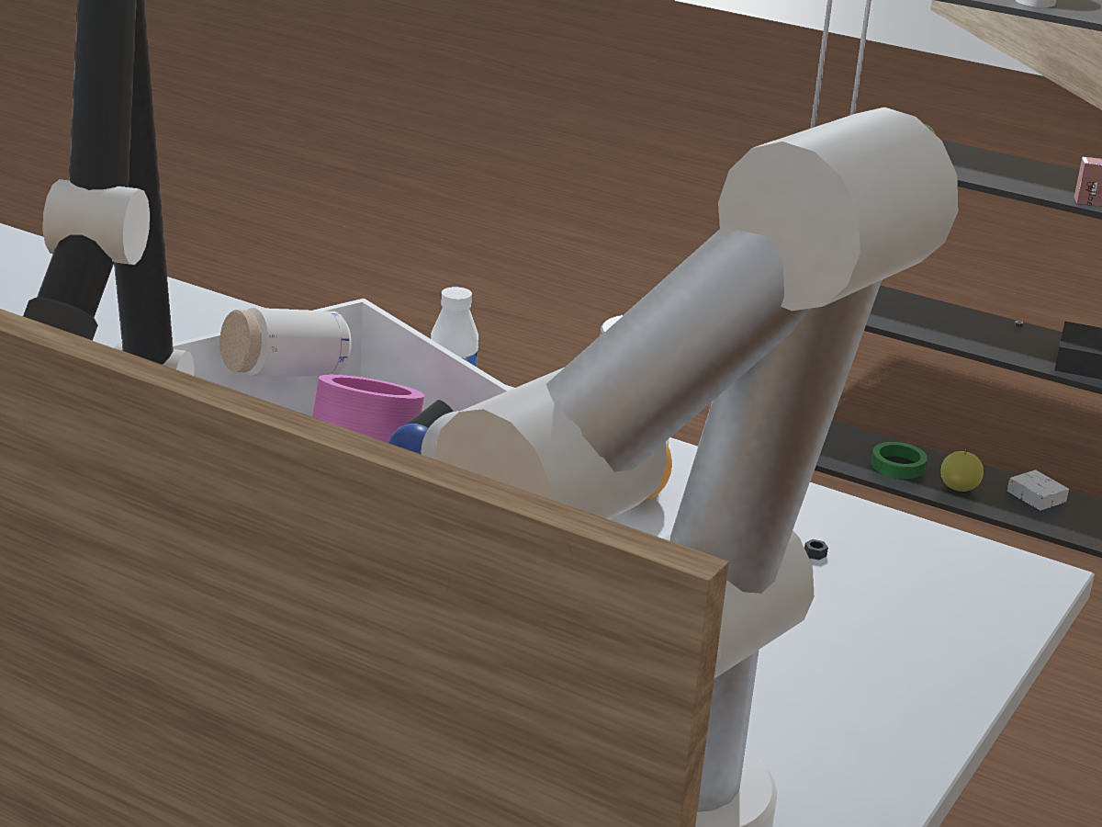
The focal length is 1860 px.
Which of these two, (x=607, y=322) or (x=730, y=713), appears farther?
(x=607, y=322)

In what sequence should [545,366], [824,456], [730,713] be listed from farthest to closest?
1. [545,366]
2. [824,456]
3. [730,713]

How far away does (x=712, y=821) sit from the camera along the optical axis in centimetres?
132.6

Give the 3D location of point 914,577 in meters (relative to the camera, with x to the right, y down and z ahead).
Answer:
(0.335, 0.151, 1.720)

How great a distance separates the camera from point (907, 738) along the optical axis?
1493mm

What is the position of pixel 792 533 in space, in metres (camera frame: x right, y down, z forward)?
(0.168, 0.084, 1.301)

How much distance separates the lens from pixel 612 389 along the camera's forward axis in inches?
44.58

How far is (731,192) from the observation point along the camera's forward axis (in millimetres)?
1113

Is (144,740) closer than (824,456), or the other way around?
(144,740)

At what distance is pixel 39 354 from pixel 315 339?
840 millimetres

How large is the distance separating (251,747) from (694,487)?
1.233ft

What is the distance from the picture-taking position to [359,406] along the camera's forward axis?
169.7 centimetres

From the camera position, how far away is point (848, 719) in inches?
59.44

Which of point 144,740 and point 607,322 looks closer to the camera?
point 144,740

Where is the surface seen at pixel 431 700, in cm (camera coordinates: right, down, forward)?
(-5.8, 13.9, 90.5)

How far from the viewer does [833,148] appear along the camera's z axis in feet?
3.528

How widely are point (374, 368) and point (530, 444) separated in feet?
2.708

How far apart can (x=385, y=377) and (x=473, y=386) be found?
0.155 metres

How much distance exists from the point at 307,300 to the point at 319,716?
120.60 inches

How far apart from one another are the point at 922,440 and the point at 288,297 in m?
1.367

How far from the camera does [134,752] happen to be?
3.411ft

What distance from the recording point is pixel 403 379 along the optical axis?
1877 mm

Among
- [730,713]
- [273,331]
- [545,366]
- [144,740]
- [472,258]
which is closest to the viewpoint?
[144,740]
